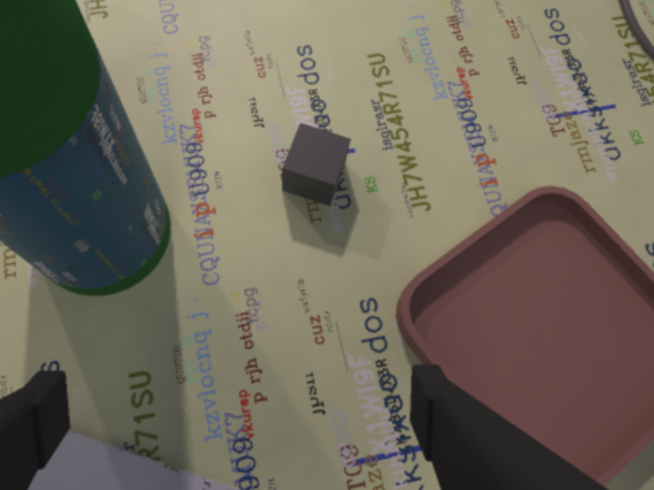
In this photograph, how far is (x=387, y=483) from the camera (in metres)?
0.271

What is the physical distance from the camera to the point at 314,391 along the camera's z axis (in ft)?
0.924

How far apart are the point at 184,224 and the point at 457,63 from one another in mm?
181

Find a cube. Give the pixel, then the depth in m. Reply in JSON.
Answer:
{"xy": [314, 164], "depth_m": 0.290}

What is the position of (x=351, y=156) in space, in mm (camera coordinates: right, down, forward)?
(13, -48, 323)

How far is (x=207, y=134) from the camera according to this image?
320 millimetres

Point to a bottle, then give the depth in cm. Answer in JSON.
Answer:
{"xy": [6, 98], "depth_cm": 14.4}

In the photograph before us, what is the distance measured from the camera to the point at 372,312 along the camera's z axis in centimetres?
29.6

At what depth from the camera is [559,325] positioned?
298 millimetres

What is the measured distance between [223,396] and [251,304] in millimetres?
45

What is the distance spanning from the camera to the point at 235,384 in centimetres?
28.0

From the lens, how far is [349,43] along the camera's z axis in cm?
34.7

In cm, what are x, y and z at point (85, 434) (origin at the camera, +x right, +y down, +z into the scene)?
(-10.8, 8.5, 26.7)

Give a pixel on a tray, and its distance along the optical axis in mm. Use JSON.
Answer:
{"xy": [560, 332], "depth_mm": 297}

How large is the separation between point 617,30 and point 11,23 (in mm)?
345

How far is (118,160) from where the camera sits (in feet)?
0.676
